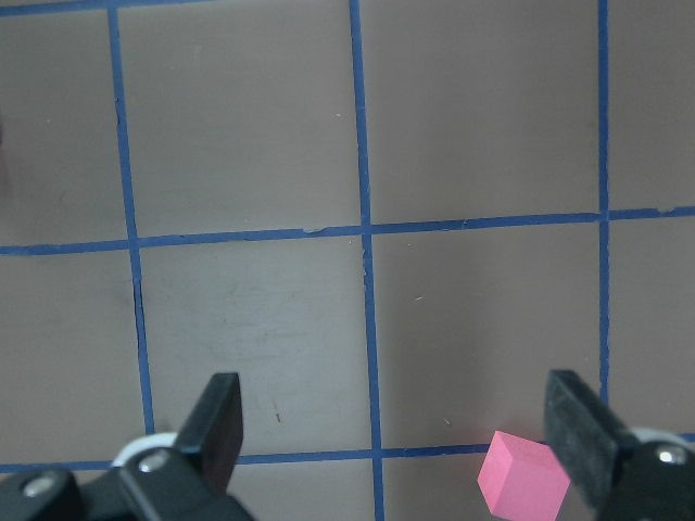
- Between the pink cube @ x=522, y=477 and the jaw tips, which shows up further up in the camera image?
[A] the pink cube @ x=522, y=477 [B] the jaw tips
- B
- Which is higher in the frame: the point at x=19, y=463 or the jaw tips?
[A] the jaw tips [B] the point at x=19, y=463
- A
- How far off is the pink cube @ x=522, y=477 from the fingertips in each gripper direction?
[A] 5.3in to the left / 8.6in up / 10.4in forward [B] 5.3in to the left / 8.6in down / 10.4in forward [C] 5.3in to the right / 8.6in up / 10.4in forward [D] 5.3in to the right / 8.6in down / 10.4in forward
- D
